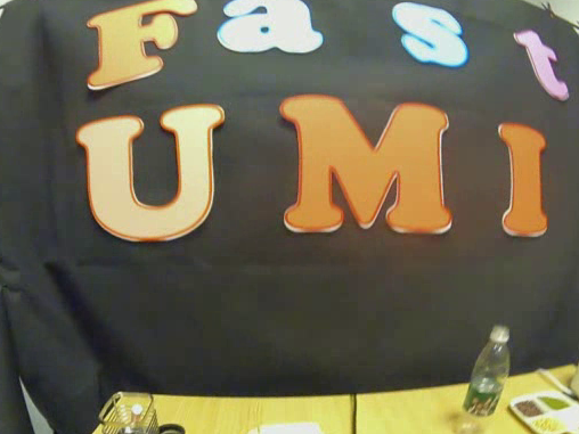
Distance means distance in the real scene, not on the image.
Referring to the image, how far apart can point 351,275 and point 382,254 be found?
0.260 feet

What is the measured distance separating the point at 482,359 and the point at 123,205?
0.752m

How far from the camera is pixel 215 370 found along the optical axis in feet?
2.379

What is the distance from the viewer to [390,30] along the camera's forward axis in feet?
2.367

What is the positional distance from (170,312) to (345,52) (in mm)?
745

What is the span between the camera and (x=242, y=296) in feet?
2.371

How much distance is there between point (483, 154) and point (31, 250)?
1043mm

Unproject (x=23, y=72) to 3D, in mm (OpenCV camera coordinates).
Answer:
(-600, -449, 652)

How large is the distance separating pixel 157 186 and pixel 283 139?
10.76 inches

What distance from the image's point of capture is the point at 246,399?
0.676 metres

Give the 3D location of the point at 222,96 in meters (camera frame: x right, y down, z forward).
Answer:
(-0.123, -0.286, 0.706)

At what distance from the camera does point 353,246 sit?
28.42 inches

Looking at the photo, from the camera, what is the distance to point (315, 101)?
70.8 cm

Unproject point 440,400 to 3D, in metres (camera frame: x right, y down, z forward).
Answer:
(0.352, 0.421, 0.652)

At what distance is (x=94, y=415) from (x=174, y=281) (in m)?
0.471

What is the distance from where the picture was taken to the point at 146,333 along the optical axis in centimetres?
70.4

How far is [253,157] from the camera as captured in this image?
71.1 centimetres

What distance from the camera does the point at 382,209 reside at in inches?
28.57
